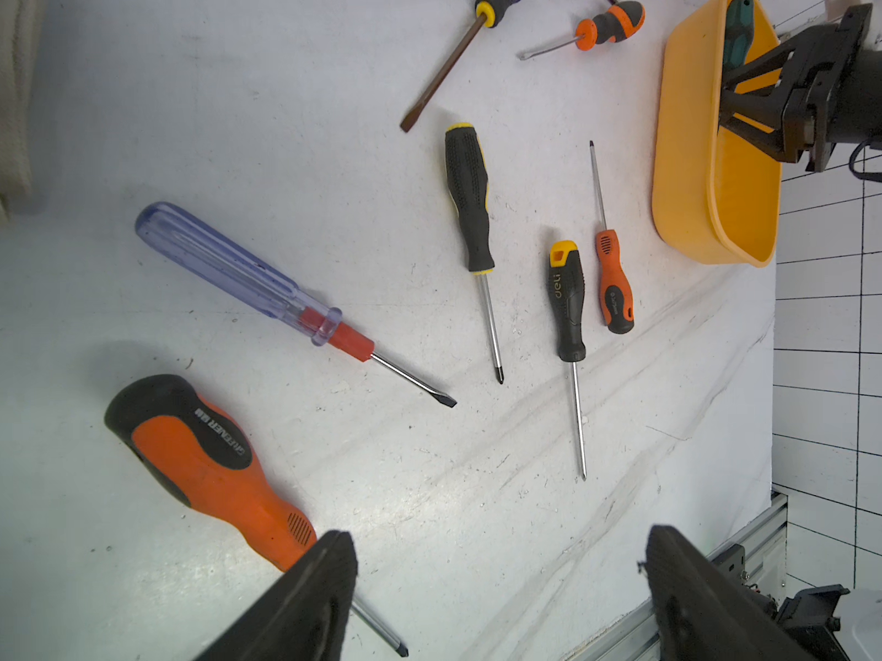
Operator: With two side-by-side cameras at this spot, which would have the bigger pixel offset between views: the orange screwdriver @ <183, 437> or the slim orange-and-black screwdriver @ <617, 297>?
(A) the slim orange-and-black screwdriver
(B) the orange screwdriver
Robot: B
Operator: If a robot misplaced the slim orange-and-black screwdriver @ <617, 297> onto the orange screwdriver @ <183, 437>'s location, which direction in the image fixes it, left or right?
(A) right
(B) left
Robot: A
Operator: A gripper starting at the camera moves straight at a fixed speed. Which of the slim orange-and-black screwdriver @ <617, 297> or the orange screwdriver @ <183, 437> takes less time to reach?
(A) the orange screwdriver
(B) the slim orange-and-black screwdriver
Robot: A
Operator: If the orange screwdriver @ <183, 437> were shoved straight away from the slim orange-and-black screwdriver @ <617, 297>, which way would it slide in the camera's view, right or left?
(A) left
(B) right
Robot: A
